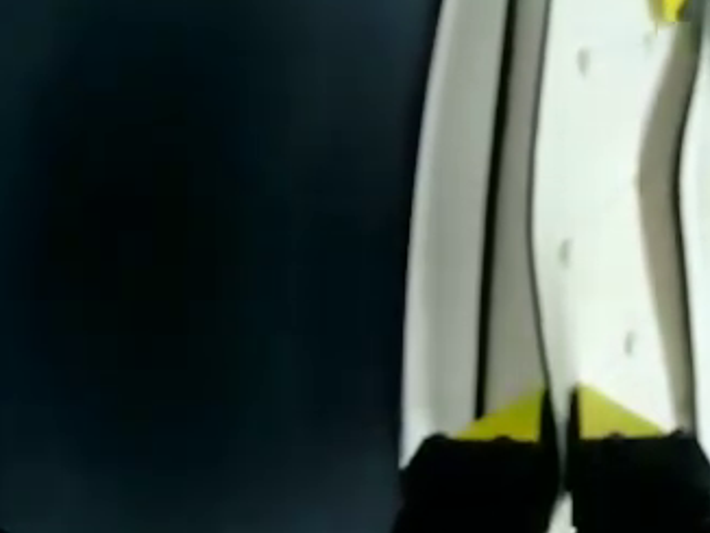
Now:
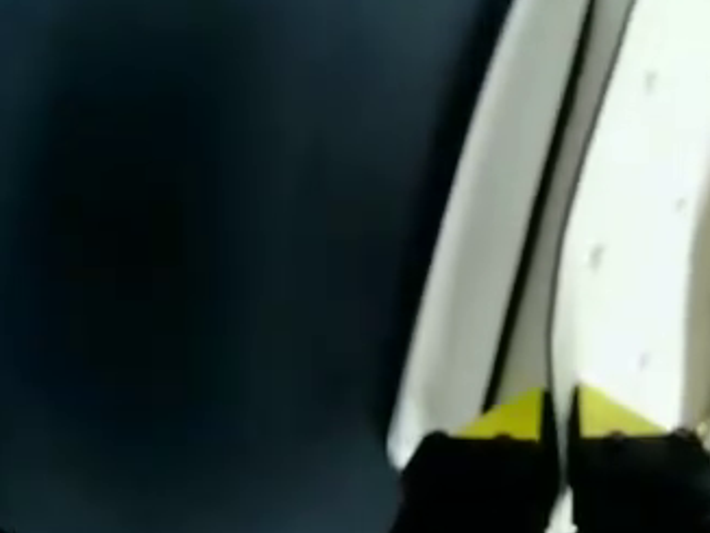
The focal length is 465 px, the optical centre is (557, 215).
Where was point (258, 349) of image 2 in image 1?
[274, 334]
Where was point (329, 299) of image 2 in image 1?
[347, 283]
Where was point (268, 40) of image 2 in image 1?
[287, 24]
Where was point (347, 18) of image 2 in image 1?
[366, 4]
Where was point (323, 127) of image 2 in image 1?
[342, 111]
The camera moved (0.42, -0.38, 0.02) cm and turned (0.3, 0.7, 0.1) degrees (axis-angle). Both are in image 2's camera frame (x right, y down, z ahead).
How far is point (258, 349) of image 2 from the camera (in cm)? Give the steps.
Match in image 1: (274, 334)
Lens distortion: too large to triangulate
Depth by eye ≈ 10.2 cm
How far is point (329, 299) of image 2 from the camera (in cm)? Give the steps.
Match in image 1: (347, 283)
Lens distortion: too large to triangulate
Depth by eye ≈ 11.9 cm
